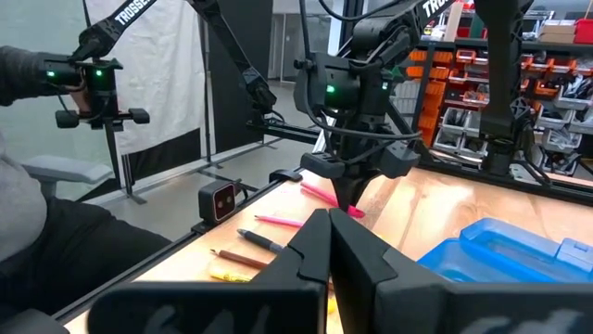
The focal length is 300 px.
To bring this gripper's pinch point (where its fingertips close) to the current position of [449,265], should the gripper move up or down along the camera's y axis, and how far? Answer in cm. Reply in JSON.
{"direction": "down", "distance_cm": 9.5}

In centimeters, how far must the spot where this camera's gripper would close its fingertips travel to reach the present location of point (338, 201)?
35.3

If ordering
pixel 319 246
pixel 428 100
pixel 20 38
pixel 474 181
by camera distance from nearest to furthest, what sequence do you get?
pixel 319 246
pixel 474 181
pixel 20 38
pixel 428 100

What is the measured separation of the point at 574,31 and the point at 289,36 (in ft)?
12.30

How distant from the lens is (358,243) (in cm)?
7.6

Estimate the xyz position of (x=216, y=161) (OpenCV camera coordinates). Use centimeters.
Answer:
(-70.5, -4.9, 259.8)

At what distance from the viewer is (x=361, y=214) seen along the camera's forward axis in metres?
0.45

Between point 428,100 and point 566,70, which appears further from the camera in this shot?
point 428,100

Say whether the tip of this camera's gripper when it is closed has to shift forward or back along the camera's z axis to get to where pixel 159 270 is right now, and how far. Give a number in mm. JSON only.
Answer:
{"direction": "forward", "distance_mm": 208}

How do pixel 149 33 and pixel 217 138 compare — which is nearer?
pixel 149 33

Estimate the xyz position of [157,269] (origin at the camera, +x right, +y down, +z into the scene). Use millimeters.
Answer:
(-149, 109, 318)

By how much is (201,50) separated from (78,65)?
182.0 cm

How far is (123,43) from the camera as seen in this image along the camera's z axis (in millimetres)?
1729

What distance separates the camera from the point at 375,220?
0.45 m

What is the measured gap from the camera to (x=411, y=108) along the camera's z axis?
231.9 cm

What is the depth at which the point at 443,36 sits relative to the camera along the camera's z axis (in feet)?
6.93

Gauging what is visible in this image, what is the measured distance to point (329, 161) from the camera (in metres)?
0.42

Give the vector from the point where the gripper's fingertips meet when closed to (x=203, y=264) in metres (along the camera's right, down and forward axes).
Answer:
(-0.115, 0.089, 0.220)

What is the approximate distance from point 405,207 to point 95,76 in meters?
0.60

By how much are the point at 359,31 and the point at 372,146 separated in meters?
0.15

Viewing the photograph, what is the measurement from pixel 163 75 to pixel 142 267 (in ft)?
6.43

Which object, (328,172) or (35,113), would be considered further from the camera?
(35,113)

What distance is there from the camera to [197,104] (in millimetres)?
2309

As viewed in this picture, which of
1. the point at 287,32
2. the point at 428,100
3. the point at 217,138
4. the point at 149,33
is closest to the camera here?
the point at 149,33

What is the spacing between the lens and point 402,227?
43.3cm

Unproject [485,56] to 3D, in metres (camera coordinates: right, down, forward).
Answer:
(1.152, -0.685, 1.829)

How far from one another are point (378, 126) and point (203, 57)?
2.14m
